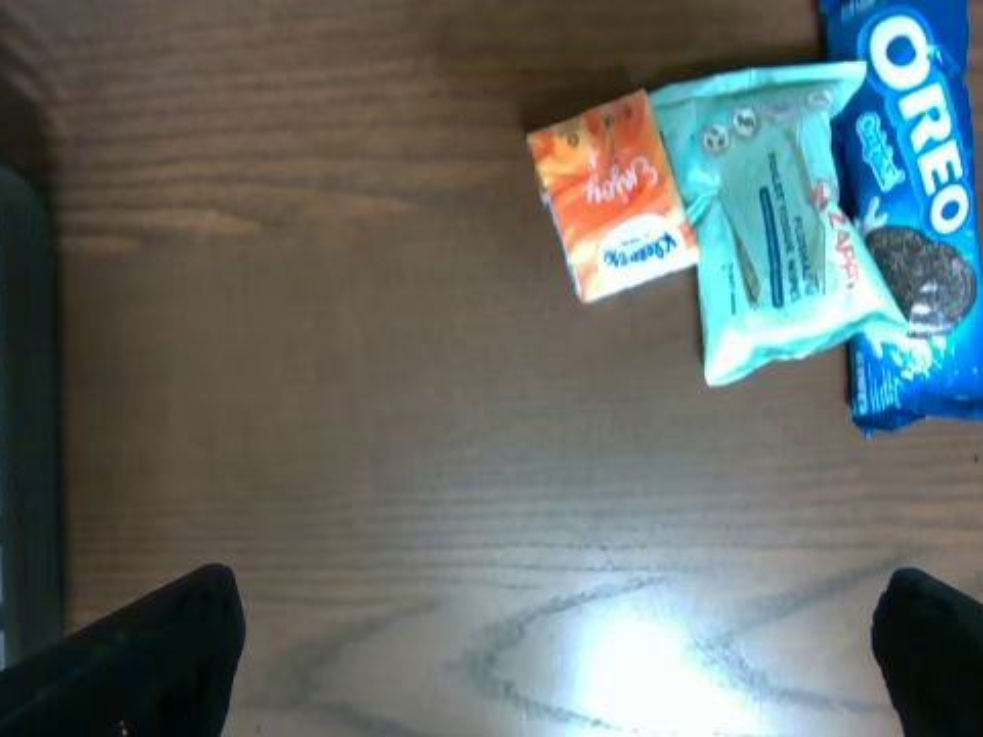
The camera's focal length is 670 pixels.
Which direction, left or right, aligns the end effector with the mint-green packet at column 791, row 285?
right
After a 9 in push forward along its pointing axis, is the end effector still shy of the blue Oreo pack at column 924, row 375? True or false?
false
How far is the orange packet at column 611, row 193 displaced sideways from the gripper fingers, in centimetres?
right by 2.3 cm
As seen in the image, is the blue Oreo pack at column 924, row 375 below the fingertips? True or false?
false
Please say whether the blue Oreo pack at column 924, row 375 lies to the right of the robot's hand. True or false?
true
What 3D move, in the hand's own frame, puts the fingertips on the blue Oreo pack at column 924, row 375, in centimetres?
right by 14.9 cm, then down by 4.7 cm, then forward by 16.8 cm
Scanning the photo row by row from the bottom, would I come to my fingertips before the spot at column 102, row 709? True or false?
false
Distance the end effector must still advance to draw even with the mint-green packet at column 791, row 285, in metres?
roughly 0.176 m
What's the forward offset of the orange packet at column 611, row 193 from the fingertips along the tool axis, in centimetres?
roughly 20.4 cm
